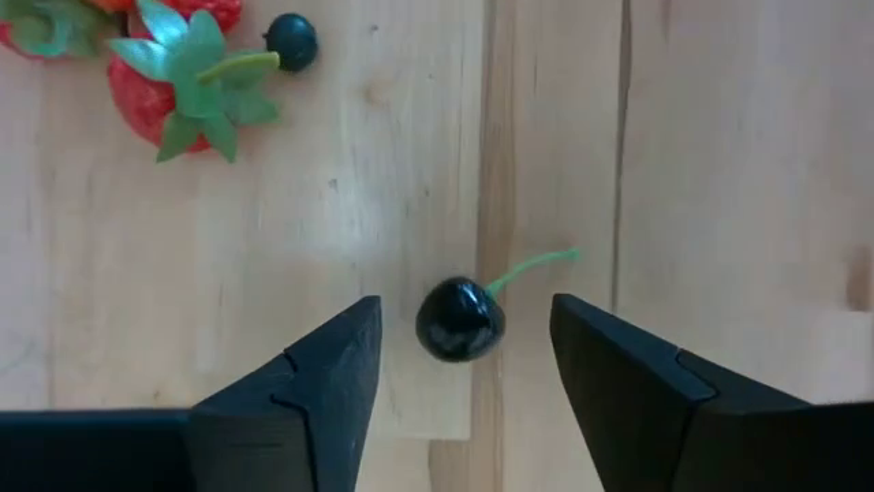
How much more must the gripper move forward for its fingers to be level with the small dark berry at column 291, row 40? I need it in millimeters.
Answer:
41
Sideways adjustment for the strawberry at column 174, row 84? I need it in millimeters. Count right as positive.
Answer:
-74
Looking through the gripper camera, what's the vertical distance between the gripper's aim line and the small dark berry at column 291, row 40? I need it in millimeters. Positive means down.
Answer:
-66
How far forward along the gripper's pointing direction does the strawberry at column 174, row 84 sit relative to the gripper's fingertips? I need it in millimeters.
Answer:
19
How much space is there between your fingertips and the dark cherry at column 459, row 319? I need it in millimeters.
Answer:
19
Tell me the sideways distance I'd have to cover to line up with the small dark berry at column 291, row 40. I need it in millimeters. Use signs: + is right.
Answer:
-51
